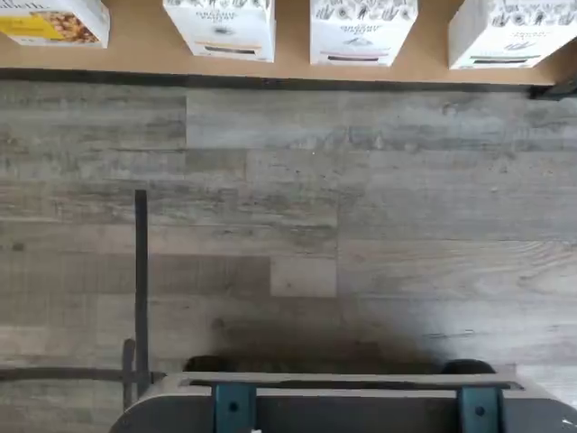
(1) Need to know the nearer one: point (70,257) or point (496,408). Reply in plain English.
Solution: Of point (70,257) and point (496,408), the one in front from the camera's view is point (496,408).
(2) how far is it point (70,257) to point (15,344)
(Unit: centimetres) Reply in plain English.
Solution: Going straight from point (70,257) to point (15,344) covers 16.2 cm.
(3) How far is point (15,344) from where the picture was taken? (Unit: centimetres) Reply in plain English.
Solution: The camera is separated from point (15,344) by 87.1 cm.
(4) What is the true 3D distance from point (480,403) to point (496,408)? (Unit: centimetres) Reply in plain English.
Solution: The distance from point (480,403) to point (496,408) is 1.5 cm.
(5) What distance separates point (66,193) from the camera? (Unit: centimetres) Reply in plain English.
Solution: The distance between the camera and point (66,193) comes out to 87.6 cm.
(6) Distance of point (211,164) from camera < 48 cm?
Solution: no
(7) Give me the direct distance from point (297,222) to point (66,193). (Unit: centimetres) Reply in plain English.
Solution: distance from point (297,222) to point (66,193) is roughly 37.4 cm
